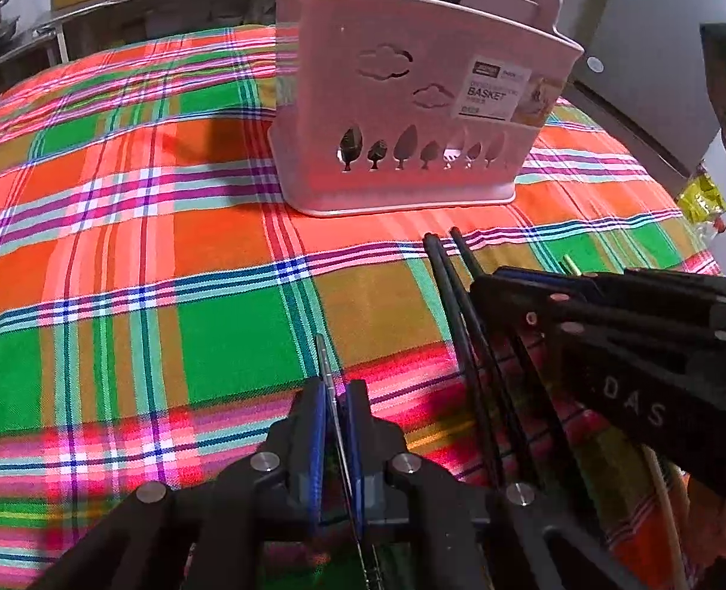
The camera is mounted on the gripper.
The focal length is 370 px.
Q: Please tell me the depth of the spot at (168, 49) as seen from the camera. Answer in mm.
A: Its depth is about 327 millimeters.
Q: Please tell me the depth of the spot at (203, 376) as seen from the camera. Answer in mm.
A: Its depth is about 120 millimeters.
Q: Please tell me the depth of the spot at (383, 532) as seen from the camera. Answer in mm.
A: Its depth is about 66 millimeters.
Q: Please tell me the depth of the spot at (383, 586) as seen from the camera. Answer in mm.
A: Its depth is about 90 millimeters.
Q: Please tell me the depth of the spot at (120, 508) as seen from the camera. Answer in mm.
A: Its depth is about 54 millimeters.
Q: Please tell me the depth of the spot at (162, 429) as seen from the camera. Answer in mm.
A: Its depth is about 106 millimeters.
